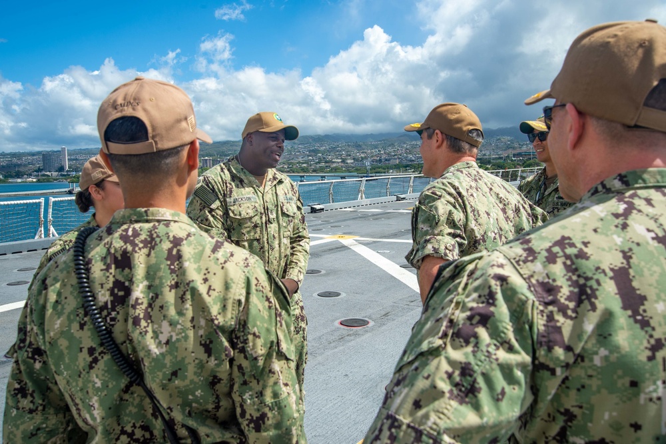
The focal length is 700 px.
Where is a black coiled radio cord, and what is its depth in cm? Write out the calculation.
Pixel: (108, 335)
Endpoints: (74, 241), (174, 443)
Apparent span = √((174 - 74)² + (443 - 241)²) = 225 px
Actual span ≈ 50.6 cm
Depth = focal length × actual span / apparent span = 700 × 50.6 / 225 = 157.4 cm
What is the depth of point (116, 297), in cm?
157.3
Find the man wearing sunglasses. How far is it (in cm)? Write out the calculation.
Pixel: (459, 197)
Endpoints: (425, 299), (454, 103)
Apparent span = √((454 - 425)² + (299 - 103)²) = 198 px
Actual span ≈ 70.5 cm
Depth = focal length × actual span / apparent span = 700 × 70.5 / 198 = 249.2 cm
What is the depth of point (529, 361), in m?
1.272
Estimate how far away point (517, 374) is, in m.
1.266
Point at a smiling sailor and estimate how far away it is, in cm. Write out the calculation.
Pixel: (261, 210)
Endpoints: (245, 124), (301, 406)
Apparent span = √((301 - 245)² + (406 - 124)²) = 288 px
Actual span ≈ 128.2 cm
Depth = focal length × actual span / apparent span = 700 × 128.2 / 288 = 311.6 cm
